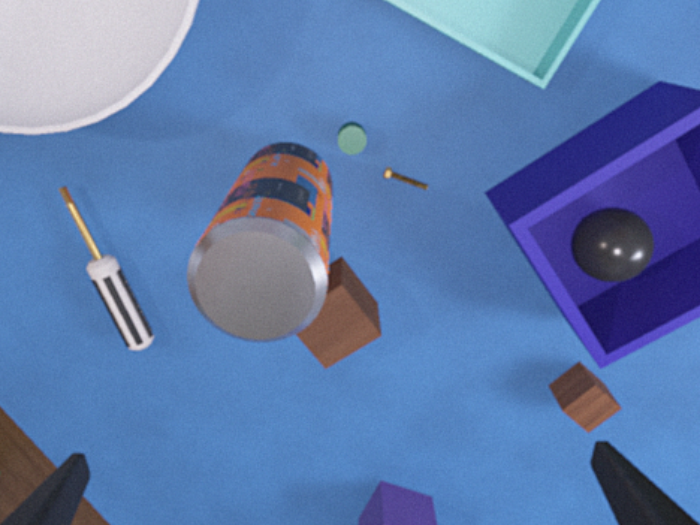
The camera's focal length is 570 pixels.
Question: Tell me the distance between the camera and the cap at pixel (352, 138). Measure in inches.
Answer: 12.1 inches

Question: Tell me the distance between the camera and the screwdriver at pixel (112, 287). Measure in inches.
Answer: 13.3 inches

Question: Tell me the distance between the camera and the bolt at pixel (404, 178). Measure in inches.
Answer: 12.9 inches

